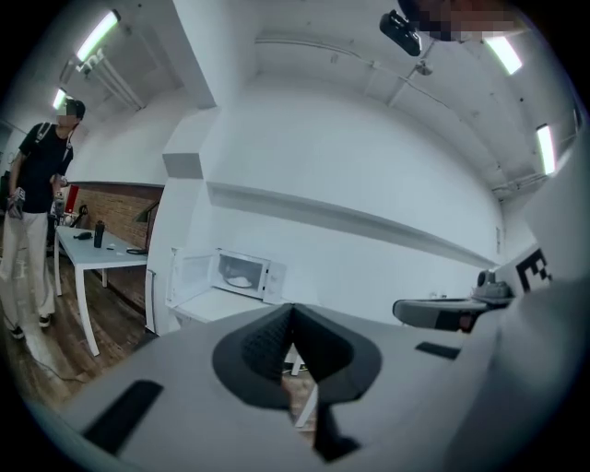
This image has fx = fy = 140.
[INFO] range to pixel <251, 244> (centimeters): 108
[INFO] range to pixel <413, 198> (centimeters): 104
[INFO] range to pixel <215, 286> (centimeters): 77
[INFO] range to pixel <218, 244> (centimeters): 107
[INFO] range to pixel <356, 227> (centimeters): 115
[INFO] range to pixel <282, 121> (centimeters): 104
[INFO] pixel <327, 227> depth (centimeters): 113
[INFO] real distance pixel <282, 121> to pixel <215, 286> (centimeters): 143
